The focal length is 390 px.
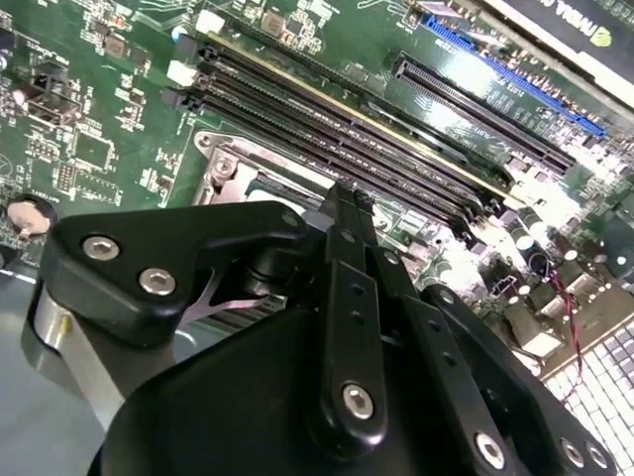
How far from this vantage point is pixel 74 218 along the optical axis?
0.075 metres

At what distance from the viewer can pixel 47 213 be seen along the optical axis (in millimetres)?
196

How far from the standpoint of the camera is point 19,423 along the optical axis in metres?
0.291

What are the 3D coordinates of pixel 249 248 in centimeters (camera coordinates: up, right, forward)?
(-0.3, -1.7, 9.9)

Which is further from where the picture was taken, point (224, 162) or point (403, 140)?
point (224, 162)

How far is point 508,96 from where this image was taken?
0.531ft

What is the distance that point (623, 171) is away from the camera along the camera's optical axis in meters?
0.180

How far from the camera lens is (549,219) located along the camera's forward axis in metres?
0.195

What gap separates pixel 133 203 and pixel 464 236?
163 millimetres

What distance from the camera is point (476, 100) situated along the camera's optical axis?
0.157 metres

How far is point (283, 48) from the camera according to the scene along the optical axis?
149 millimetres

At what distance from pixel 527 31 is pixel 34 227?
0.741ft

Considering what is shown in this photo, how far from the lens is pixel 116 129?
174mm

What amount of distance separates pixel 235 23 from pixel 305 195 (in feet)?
0.254

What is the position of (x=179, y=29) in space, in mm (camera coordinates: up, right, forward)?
(76, -50, 144)

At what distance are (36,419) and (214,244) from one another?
0.309 meters

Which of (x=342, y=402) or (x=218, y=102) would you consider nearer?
(x=342, y=402)

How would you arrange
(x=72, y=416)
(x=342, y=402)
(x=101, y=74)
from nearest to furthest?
1. (x=342, y=402)
2. (x=101, y=74)
3. (x=72, y=416)

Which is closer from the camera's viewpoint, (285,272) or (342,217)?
(285,272)

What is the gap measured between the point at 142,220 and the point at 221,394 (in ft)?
0.139

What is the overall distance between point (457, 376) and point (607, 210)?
16.8cm

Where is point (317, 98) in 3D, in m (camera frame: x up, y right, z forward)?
(0.056, 0.001, 0.162)

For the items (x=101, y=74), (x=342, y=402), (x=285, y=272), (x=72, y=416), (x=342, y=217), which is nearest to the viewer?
(x=342, y=402)
